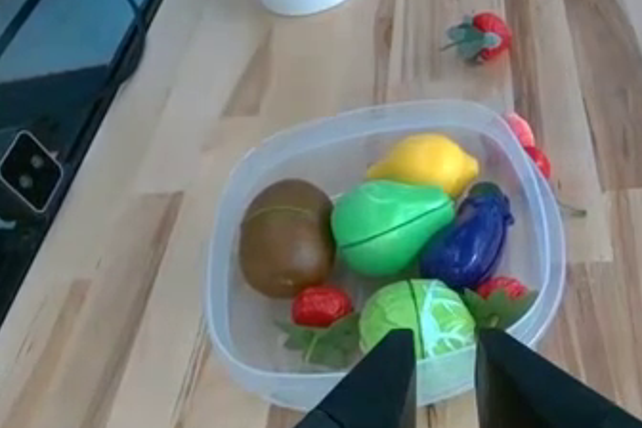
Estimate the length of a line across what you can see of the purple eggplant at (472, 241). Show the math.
True span ≈ 2.7 cm
Opposite edges: (451, 225), (497, 262)
Span in pixels = √((497 - 451)² + (262 - 225)²) = 59 px
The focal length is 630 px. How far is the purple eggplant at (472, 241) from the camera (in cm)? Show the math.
Distance from the camera = focal length · true span / span in pixels = 630 · 2.7 / 59 = 28.8 cm
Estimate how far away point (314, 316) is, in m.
0.299
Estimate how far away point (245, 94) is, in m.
0.471
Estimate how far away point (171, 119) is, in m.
0.468
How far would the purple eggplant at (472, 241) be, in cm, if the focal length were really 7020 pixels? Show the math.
Distance from the camera = focal length · true span / span in pixels = 7020 · 2.7 / 59 = 321.3 cm
